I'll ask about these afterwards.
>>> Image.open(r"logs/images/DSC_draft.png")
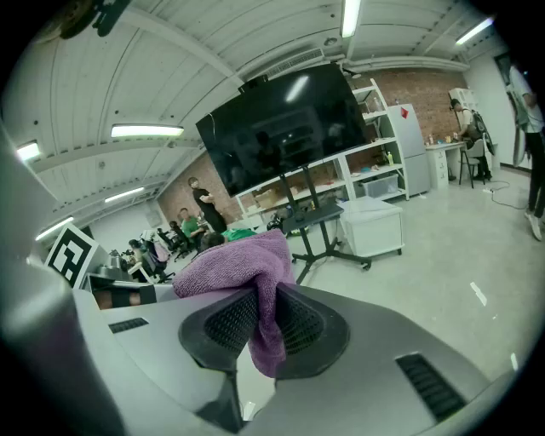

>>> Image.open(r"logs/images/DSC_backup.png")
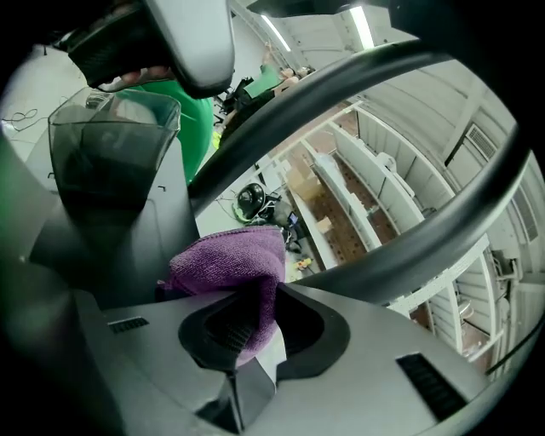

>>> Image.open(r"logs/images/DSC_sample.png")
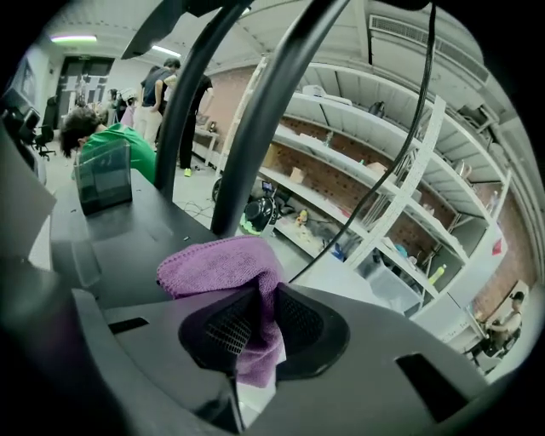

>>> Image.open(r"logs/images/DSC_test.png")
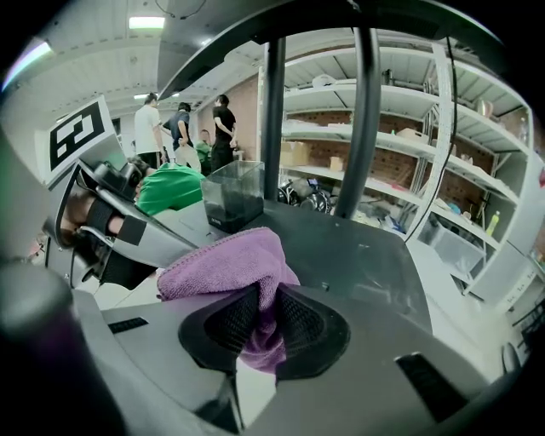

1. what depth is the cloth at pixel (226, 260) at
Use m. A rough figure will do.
0.1
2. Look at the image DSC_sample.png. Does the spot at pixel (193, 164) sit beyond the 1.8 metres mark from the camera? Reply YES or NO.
YES.
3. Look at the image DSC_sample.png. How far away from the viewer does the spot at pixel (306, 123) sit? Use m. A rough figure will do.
1.5
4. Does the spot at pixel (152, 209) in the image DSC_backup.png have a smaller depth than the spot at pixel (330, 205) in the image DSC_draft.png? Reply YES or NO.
YES.
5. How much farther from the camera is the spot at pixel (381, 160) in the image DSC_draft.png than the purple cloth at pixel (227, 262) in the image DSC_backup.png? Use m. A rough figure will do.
1.8
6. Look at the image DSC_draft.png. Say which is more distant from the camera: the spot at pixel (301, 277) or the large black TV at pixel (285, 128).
spot at pixel (301, 277)
